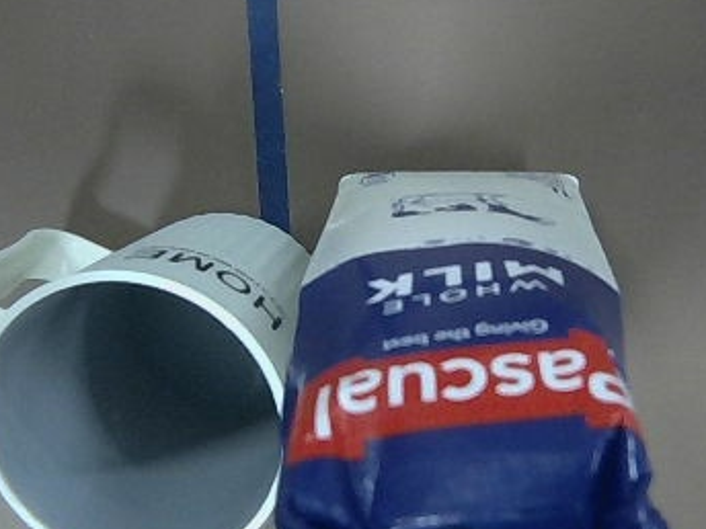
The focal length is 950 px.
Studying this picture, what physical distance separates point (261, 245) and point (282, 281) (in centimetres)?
2.2

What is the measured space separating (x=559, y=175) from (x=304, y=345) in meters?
0.14

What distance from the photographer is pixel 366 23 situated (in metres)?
0.30

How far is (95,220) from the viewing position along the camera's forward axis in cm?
33.3

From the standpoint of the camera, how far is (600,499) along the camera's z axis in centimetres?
13.5

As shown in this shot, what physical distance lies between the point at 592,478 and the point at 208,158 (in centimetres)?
21.6

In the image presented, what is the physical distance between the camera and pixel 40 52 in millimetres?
321

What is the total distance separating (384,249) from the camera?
0.19m

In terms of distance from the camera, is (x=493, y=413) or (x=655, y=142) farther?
(x=655, y=142)

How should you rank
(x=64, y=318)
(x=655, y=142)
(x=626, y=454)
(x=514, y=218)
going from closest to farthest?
(x=626, y=454) → (x=514, y=218) → (x=64, y=318) → (x=655, y=142)

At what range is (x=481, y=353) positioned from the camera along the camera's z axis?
0.15 metres

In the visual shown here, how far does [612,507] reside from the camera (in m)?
0.13

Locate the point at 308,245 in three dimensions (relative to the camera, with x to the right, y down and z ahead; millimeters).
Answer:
(-15, -7, 324)

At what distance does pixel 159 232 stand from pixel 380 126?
79 mm

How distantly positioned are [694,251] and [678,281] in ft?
0.04

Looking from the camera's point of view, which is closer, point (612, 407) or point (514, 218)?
point (612, 407)

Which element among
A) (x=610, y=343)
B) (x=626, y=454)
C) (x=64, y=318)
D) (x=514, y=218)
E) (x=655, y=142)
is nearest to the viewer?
(x=626, y=454)

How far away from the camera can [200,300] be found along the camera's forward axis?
0.769 ft

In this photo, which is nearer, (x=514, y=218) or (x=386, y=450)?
(x=386, y=450)

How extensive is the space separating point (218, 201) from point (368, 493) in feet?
0.66

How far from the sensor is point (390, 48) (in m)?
0.30

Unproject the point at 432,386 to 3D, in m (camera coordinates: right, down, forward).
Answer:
(0.012, 0.019, 0.146)

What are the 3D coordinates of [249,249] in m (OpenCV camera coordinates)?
(-0.031, -0.005, 0.285)
